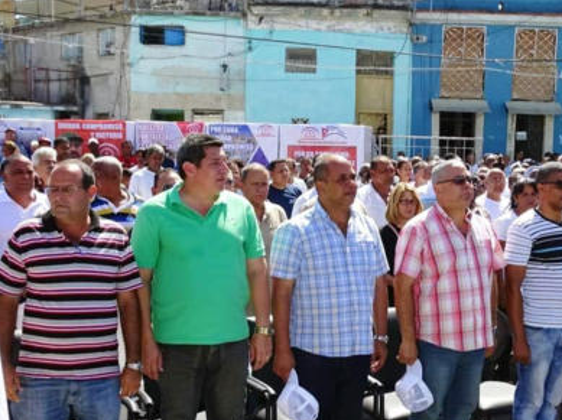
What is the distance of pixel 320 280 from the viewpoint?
14.1ft

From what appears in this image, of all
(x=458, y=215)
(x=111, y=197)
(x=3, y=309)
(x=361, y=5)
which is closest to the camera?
(x=3, y=309)

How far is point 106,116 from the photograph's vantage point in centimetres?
3273

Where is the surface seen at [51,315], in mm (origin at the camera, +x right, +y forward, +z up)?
(-1004, 3810, -464)

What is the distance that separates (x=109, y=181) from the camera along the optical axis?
6.16 metres

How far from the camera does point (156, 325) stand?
4038mm

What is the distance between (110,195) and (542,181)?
3.07 metres

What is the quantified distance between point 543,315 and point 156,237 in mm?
2236

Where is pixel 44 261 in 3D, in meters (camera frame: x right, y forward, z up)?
(-1.03, 3.79, -0.23)

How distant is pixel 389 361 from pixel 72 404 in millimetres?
2393

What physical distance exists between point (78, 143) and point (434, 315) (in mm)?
13521

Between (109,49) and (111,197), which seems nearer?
(111,197)

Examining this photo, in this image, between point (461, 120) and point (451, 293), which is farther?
point (461, 120)

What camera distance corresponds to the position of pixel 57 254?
3795mm

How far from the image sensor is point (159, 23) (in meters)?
30.9

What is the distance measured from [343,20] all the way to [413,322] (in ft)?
88.3

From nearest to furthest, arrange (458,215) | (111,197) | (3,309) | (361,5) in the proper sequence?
(3,309) < (458,215) < (111,197) < (361,5)

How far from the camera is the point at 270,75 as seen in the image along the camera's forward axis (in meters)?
30.8

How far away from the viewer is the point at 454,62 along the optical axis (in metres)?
30.5

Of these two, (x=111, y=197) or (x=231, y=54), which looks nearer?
(x=111, y=197)

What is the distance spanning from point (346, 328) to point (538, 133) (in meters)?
28.4

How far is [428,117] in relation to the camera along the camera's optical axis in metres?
30.6

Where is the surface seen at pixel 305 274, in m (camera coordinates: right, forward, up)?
(0.12, 4.31, -0.33)
